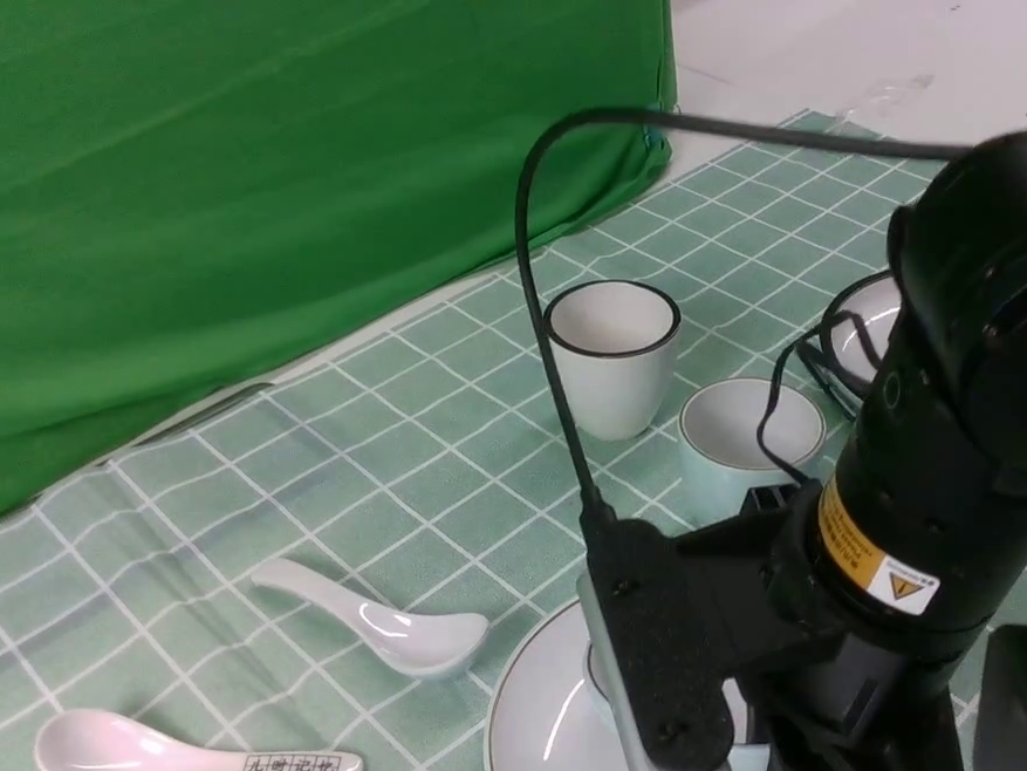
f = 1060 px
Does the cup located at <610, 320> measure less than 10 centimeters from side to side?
Yes.

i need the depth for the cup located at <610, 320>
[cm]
Roughly 61.4 centimeters.

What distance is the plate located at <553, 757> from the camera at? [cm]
Roughly 45.8 centimeters.

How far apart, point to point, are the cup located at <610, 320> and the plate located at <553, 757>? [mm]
Roughly 259 millimeters.

